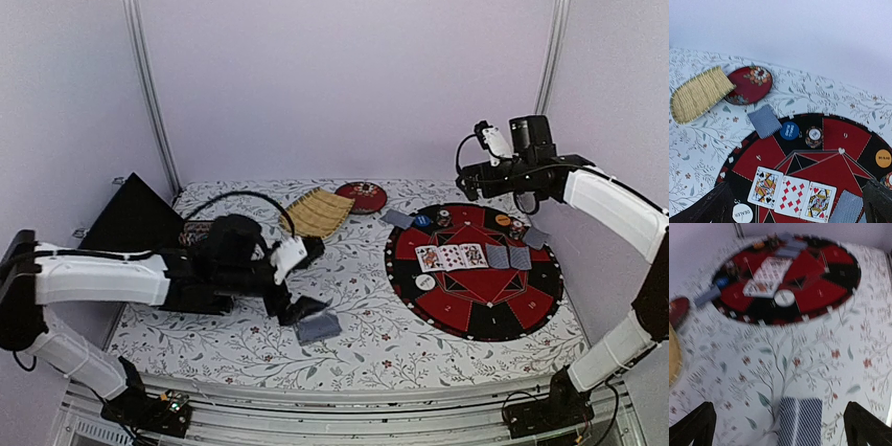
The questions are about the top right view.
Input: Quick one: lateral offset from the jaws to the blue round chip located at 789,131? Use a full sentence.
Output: The side offset from the fingertips to the blue round chip located at 789,131 works out to 0.6in to the left.
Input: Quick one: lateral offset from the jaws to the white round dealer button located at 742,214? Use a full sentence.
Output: The side offset from the fingertips to the white round dealer button located at 742,214 works out to 4.5in to the left.
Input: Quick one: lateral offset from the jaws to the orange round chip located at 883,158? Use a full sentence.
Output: The side offset from the fingertips to the orange round chip located at 883,158 works out to 8.7in to the right.
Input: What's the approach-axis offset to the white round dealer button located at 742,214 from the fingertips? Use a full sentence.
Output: Along the tool axis, the white round dealer button located at 742,214 sits beyond the tool tip by 3.6in.
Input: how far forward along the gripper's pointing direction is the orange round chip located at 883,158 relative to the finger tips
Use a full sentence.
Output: In the pointing direction, the distance still to close between the jaws and the orange round chip located at 883,158 is 7.9in.
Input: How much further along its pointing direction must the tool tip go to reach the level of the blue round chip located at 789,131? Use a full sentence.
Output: The blue round chip located at 789,131 lies ahead of the gripper tips, along the gripper axis, by 10.3in.
